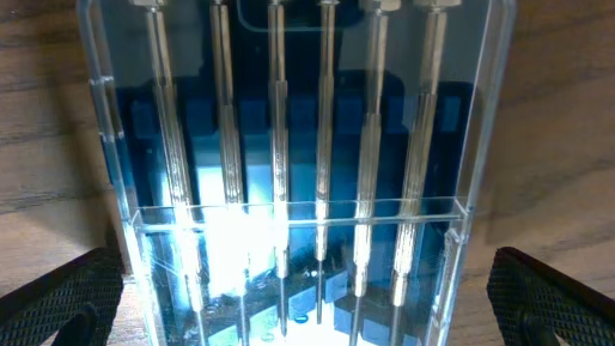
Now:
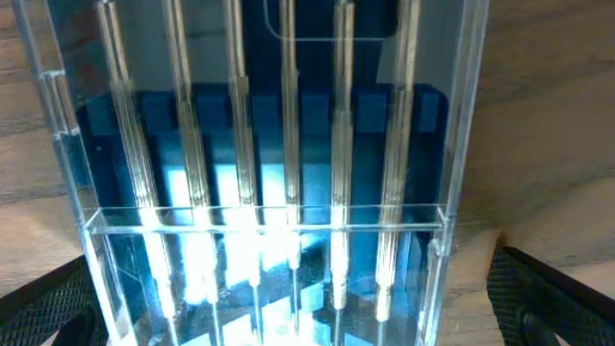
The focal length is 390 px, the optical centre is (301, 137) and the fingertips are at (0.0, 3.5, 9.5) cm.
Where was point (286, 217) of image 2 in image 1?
[315, 212]
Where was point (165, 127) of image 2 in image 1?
[205, 130]
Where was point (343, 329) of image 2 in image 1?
[363, 316]
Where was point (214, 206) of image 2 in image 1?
[246, 203]
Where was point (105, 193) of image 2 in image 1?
[140, 194]
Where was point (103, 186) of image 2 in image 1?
[138, 187]
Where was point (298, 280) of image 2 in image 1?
[323, 271]
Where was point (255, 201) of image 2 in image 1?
[287, 198]
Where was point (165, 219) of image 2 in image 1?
[199, 217]
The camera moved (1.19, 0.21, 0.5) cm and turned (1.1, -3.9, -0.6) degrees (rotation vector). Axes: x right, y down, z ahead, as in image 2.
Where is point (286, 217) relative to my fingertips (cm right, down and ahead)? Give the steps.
Same point in image 1: (315, 212)
Lens distortion: small
With the camera's turn undone = (315, 212) rotated by (-1.1, 3.9, 0.6) degrees = (341, 220)
Disparity in x = 341 − 286 = 55 px
Pixels from centre = 341 − 301 = 40 px
Depth = (focal length × move right − pixels from centre × move ahead) / disparity = (390 × 1.19 − 40 × 0.5) / 55 = (464.1 − 20) / 55 = 444.1 / 55 = 8.1 cm
Right of the camera = (x − centre x) × depth / focal length = (286 − 301) × 8.1 / 390 = -0.3 cm
Down from the camera = (y − centre y) × depth / focal length = (217 − 137) × 8.1 / 390 = 1.7 cm
From the fingertips = (right, down, depth) − fingertips = (-0.3, 1.7, 8.1) − (0.0, 3.5, 9.5) = (-0.3, -1.8, -1.4) cm
Would closing now pinch that exact spot? no
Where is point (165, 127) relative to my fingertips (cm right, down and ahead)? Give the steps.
Same point in image 1: (205, 130)
Lens distortion: small
With the camera's turn undone = (205, 130) rotated by (-1.1, 3.9, 0.6) degrees = (233, 137)
Disparity in x = 233 − 165 = 68 px
Pixels from centre = 233 − 301 = -68 px
Depth = (focal length × move right − pixels from centre × move ahead) / disparity = (390 × 1.19 − (-68) × 0.5) / 68 = (464.1 − (-34)) / 68 = 498.1 / 68 = 7.3 cm
Right of the camera = (x − centre x) × depth / focal length = (165 − 301) × 7.3 / 390 = -2.5 cm
Down from the camera = (y − centre y) × depth / focal length = (127 − 137) × 7.3 / 390 = -0.2 cm
From the fingertips = (right, down, depth) − fingertips = (-2.5, -0.2, 7.3) − (0.0, 3.5, 9.5) = (-2.5, -3.7, -2.2) cm
Would closing now pinch that exact spot? no
